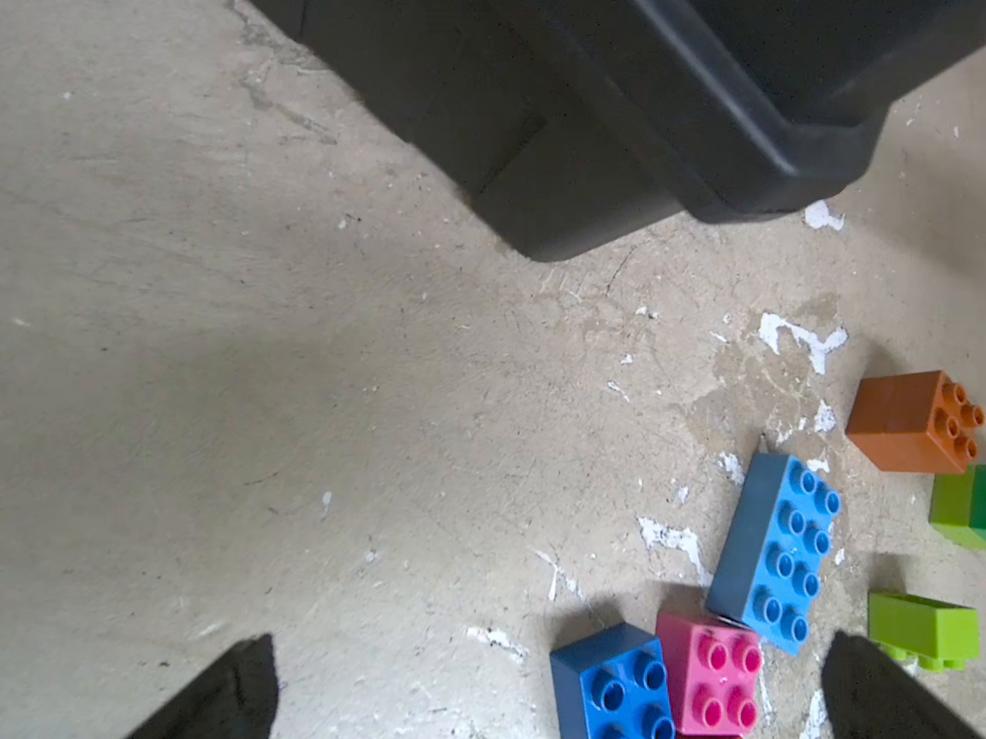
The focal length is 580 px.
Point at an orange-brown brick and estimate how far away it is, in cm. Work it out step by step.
Position in the image: (915, 418)
Opposite edges: (913, 472), (917, 373)
Apparent span = √((917 − 913)² + (472 − 373)²) = 99 px
True span ≈ 4.4 cm
Distance from the camera = focal length × true span ÷ apparent span = 580 × 4.4 ÷ 99 = 25.8 cm
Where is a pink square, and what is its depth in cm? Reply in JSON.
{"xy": [714, 658], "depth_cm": 19.8}
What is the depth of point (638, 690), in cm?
18.1
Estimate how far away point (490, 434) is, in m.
0.190
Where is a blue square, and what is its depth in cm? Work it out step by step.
Position in the image: (766, 586)
Opposite edges: (753, 629), (805, 467)
Apparent span = √((805 − 753)² + (629 − 467)²) = 170 px
True span ≈ 6.0 cm
Distance from the camera = focal length × true span ÷ apparent span = 580 × 6.0 ÷ 170 = 20.5 cm
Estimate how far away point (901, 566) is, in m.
0.287
